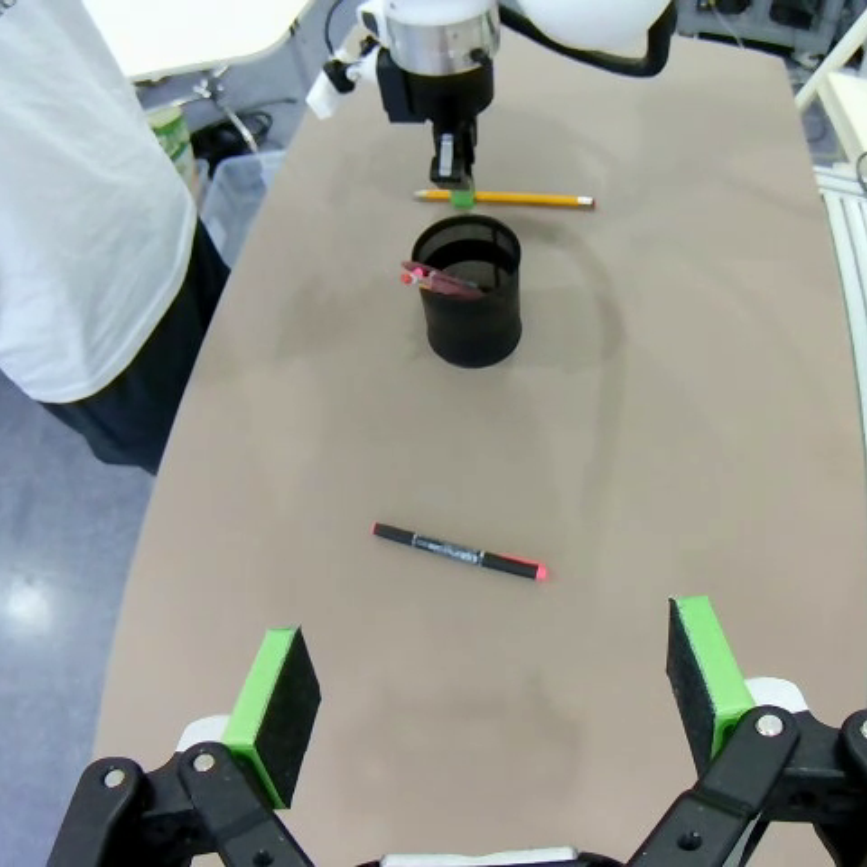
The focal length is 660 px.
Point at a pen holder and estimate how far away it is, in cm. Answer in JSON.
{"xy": [474, 333], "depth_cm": 50.7}
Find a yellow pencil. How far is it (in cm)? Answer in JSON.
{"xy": [542, 199], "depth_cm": 61.3}
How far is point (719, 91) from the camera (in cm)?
68.9
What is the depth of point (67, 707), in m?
1.342
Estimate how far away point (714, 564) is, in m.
0.473
